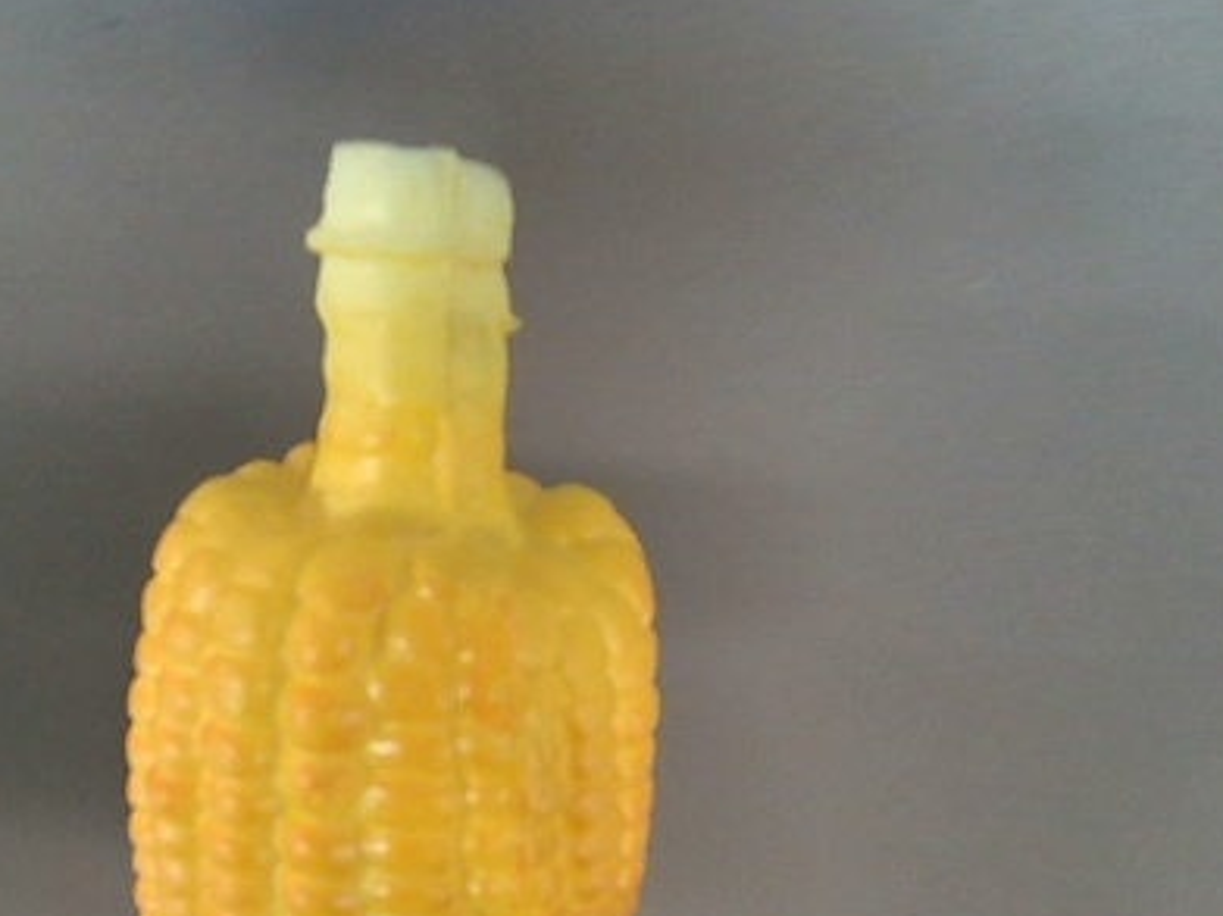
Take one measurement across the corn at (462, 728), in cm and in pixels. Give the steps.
True size ≈ 5.1 cm
Edges: (132, 728), (652, 728)
Size in the image = 652 - 132 = 520 px
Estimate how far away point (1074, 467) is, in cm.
21.0
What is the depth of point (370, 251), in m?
0.12
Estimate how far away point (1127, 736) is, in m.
0.23
